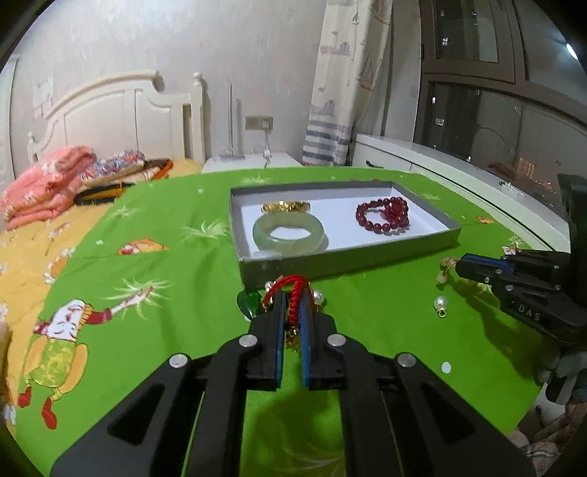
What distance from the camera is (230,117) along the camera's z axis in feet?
3.99

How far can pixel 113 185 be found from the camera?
76.1 centimetres

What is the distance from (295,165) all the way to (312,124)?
0.26 metres

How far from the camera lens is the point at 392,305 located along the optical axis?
18.4 cm

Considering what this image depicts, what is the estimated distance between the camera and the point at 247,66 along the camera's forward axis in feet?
3.47

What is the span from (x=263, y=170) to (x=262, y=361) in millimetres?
480

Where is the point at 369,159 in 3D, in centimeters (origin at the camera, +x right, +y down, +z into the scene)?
(32.9, -35.1, 88.8)

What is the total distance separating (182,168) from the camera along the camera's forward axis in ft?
3.63

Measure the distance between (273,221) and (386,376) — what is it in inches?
9.05

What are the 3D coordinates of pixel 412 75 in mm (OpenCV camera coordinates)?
(639, -890, 839)

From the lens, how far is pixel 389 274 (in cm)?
21.9

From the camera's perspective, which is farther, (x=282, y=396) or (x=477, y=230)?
(x=477, y=230)

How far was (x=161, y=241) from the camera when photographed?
0.25 meters

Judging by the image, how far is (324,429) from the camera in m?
0.10

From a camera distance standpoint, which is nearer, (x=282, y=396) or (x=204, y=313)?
(x=282, y=396)

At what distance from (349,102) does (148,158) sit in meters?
1.22

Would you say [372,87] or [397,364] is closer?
[397,364]

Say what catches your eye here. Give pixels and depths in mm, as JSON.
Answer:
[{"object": "grey tray", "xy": [345, 261], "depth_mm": 208}]
